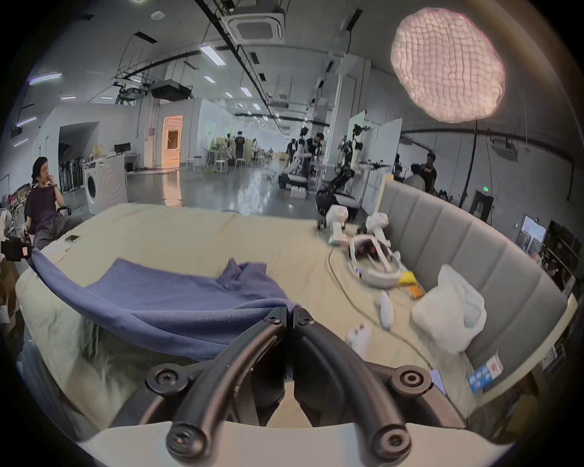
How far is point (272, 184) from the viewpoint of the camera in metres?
4.382

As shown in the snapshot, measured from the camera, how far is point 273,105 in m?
6.045

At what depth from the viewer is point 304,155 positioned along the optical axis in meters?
3.607

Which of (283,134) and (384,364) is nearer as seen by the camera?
(384,364)

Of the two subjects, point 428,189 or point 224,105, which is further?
point 224,105

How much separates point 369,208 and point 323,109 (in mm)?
5359

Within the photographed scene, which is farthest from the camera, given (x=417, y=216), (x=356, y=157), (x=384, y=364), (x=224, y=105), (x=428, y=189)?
(x=224, y=105)

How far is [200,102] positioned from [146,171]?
338.5 cm

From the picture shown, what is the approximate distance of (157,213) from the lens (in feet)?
2.759

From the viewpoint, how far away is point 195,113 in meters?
4.930

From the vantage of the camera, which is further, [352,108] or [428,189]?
[352,108]

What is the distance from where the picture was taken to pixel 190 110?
4.856 metres

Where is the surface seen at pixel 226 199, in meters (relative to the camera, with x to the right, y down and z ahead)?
(-1.151, -0.607, 2.867)

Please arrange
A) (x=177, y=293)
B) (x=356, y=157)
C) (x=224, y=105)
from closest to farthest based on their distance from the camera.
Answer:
(x=177, y=293), (x=356, y=157), (x=224, y=105)

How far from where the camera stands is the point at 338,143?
5077 millimetres

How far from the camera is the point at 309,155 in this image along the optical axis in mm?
3605

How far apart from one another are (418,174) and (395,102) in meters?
4.835

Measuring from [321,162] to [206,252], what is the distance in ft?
12.966

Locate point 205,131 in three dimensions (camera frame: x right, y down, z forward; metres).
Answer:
(-3.530, -4.153, 5.644)

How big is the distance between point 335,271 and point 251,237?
394 mm

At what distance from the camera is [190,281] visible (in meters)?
0.457

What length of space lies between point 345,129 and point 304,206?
12.540ft

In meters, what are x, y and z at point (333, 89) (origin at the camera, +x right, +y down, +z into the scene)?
(1.528, -5.367, 4.840)
